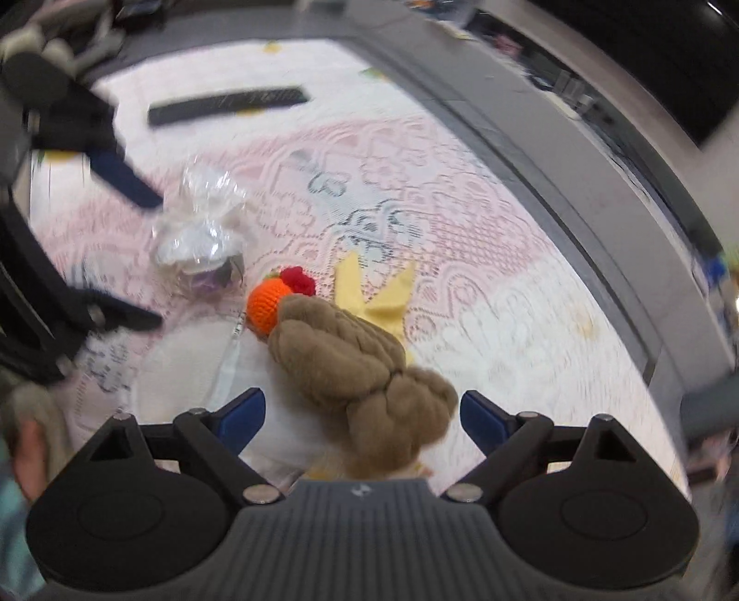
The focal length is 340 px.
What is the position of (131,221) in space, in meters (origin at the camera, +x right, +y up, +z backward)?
(-0.220, 0.085, -0.264)

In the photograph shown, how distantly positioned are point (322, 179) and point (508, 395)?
11.48 inches

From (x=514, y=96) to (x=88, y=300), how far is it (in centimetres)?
171.6

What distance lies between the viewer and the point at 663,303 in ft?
3.580

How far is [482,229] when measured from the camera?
1.294 ft

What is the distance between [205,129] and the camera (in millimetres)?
345

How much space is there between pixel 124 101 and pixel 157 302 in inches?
13.92

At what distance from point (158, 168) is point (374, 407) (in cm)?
32.9

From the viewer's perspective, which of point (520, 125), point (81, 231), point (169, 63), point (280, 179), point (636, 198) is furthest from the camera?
point (520, 125)

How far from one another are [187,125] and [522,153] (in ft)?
4.949

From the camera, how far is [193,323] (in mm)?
246

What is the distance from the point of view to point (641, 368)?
3.320ft

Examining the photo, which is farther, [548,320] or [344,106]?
[344,106]

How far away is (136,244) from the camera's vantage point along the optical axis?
257 mm

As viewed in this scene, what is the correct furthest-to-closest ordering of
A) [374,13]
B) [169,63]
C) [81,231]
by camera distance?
[374,13] > [169,63] > [81,231]

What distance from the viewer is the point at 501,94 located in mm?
1305

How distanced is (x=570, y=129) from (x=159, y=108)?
1492mm

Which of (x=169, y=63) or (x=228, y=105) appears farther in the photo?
(x=169, y=63)

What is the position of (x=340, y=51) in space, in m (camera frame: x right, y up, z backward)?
(-0.050, 0.519, -0.548)

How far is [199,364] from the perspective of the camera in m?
0.235

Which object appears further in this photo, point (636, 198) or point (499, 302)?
point (636, 198)

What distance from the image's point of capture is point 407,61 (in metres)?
1.574

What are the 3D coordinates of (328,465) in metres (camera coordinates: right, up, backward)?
(-0.022, -0.090, -0.189)
